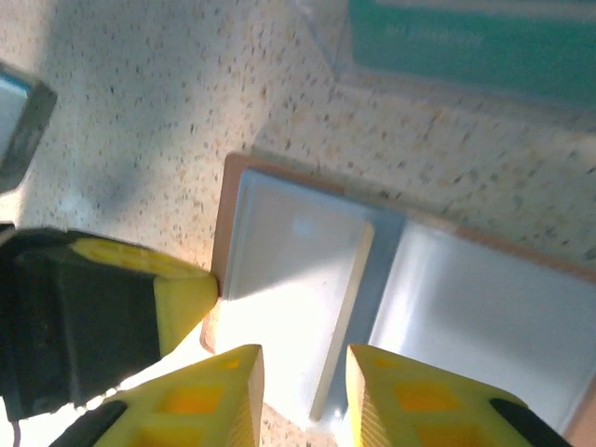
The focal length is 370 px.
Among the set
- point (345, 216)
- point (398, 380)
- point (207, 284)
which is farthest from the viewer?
point (207, 284)

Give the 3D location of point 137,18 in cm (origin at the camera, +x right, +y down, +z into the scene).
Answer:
(-8.7, -11.2, 19.3)

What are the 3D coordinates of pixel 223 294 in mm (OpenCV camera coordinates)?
(-35, 31, 169)

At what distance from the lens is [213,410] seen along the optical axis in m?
0.062

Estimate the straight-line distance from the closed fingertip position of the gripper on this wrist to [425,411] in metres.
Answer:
0.037

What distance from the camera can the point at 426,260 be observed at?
0.377 feet

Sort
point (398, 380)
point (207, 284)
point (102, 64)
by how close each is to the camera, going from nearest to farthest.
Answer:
point (398, 380) < point (207, 284) < point (102, 64)

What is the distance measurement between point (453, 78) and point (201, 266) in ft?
0.468

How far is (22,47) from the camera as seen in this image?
10.51 inches

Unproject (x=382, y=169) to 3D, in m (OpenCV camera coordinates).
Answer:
(0.030, -0.021, 0.131)

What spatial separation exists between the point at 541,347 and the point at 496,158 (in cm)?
5.6

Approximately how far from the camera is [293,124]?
0.487ft

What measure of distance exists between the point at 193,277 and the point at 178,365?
8.4 centimetres

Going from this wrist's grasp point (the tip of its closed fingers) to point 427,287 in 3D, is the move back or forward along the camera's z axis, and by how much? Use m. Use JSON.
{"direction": "forward", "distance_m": 0.023}

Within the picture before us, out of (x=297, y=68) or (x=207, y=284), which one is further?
(x=207, y=284)

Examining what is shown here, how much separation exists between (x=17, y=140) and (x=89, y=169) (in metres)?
0.118

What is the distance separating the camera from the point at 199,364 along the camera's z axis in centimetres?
7.8

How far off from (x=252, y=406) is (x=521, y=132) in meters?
0.104

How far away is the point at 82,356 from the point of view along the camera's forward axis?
5.24 inches

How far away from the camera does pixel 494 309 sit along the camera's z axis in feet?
0.347

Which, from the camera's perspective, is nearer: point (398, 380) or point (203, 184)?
point (398, 380)

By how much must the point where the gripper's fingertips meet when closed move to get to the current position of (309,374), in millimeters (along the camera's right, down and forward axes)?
(3, 24, 51)

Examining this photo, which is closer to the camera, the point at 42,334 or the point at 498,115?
the point at 498,115

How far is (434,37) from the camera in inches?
3.87

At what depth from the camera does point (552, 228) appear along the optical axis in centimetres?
10.5

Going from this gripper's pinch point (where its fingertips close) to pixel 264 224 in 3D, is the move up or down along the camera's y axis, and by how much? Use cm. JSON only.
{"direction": "up", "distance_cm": 3.6}
